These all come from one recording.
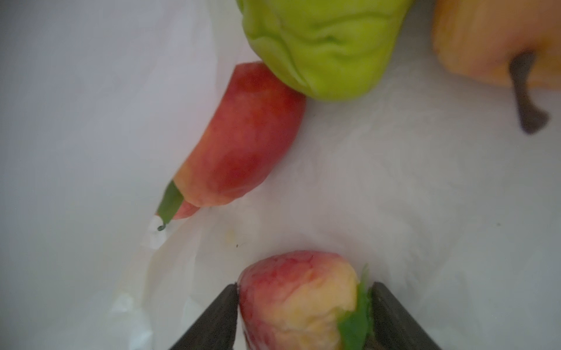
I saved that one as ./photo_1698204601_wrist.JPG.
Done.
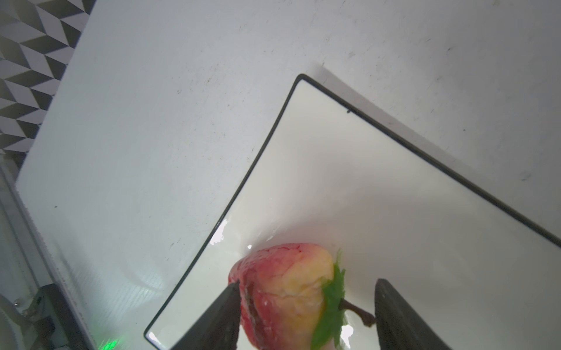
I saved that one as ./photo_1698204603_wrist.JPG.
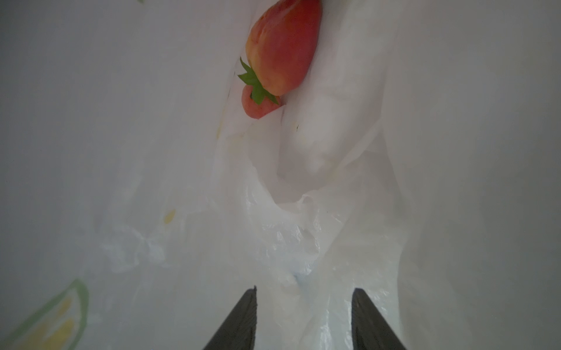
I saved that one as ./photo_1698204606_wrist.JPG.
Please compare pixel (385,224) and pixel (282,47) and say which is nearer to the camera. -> pixel (385,224)
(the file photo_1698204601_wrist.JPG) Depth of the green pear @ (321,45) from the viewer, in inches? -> 2.4
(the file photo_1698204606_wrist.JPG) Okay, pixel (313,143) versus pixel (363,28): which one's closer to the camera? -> pixel (363,28)
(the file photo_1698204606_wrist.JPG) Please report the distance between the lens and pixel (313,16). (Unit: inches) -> 5.8
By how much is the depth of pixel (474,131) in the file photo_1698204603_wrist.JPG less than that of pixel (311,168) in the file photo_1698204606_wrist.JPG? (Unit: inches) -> 2.5
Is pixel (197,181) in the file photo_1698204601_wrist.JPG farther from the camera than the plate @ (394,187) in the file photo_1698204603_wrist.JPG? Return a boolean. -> false
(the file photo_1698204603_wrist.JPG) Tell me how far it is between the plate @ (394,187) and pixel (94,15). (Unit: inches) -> 13.9
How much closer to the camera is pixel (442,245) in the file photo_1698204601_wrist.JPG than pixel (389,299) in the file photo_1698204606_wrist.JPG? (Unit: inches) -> 1.9
